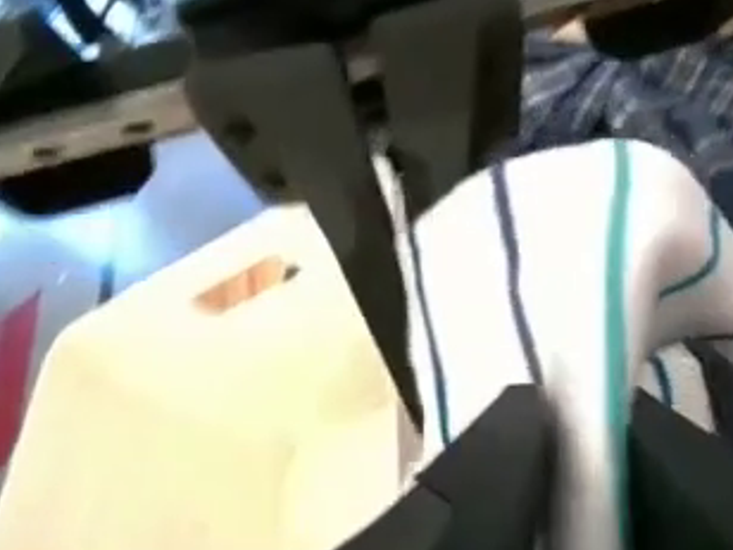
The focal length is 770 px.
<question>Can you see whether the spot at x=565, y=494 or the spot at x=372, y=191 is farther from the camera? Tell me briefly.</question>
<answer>That would be the spot at x=372, y=191.</answer>
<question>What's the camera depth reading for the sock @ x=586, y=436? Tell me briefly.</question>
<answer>About 9.1 cm from the camera.</answer>
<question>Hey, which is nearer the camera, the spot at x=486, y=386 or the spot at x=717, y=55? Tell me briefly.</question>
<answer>The spot at x=486, y=386 is closest.</answer>
